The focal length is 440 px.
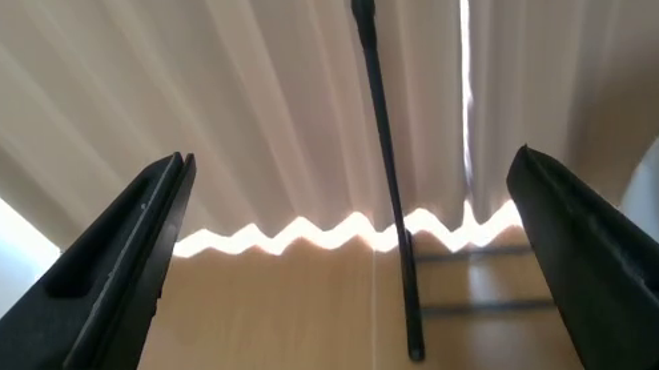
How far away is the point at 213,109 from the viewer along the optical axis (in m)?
0.998

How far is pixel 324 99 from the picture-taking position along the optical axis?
0.968 m

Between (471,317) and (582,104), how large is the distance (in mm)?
555

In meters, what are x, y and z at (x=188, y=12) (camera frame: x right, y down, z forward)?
(-0.274, -0.334, 0.830)

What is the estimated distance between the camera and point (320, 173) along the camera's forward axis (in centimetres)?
113.3

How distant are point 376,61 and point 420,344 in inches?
27.67

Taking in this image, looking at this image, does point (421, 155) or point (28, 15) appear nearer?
point (28, 15)

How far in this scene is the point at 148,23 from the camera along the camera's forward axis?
83.1 centimetres

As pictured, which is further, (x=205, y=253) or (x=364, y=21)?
(x=205, y=253)

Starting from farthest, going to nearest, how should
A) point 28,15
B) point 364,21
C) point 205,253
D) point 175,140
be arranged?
point 205,253
point 175,140
point 28,15
point 364,21

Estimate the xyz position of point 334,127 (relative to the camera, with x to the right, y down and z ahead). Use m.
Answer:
(0.011, -0.139, 1.035)

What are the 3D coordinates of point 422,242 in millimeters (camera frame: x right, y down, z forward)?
(265, 165, 1259)

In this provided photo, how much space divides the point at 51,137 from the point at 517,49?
1.149m

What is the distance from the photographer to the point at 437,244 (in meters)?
1.245

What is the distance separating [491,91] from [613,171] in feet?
1.413

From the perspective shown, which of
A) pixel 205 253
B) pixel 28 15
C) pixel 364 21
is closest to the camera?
pixel 364 21

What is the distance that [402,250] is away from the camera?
105.3 centimetres

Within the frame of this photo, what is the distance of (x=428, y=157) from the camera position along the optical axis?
1108mm

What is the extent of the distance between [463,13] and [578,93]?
1.068ft

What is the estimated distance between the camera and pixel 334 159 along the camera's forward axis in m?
1.115

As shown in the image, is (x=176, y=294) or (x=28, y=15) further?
(x=176, y=294)

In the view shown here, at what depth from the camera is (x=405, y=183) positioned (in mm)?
1195

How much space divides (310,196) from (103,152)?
577 millimetres
